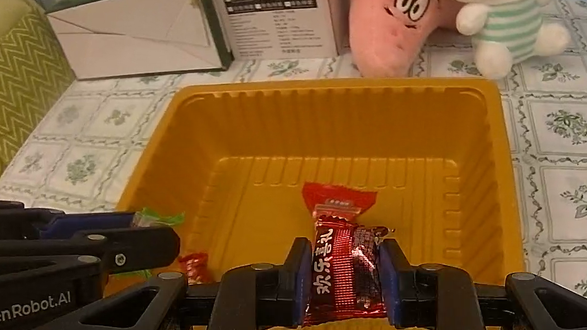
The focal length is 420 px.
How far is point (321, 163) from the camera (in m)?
0.358
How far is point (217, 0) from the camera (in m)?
0.446
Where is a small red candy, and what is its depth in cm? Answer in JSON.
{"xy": [193, 263], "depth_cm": 28.4}
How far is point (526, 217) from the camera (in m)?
0.297
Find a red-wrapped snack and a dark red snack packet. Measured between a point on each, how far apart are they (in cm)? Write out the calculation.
Red-wrapped snack: pixel (340, 202), depth ≈ 27.9 cm
Dark red snack packet: pixel (343, 279), depth ≈ 13.1 cm
Gap in the image plane ≈ 0.7 cm
Depth gap = 27.9 − 13.1 = 14.8 cm
Straight-line distance = √(gap in the image plane² + depth gap²) = √(0.7² + 14.8²) = 14.8 cm
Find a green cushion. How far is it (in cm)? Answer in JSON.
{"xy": [0, 86], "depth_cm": 86.7}
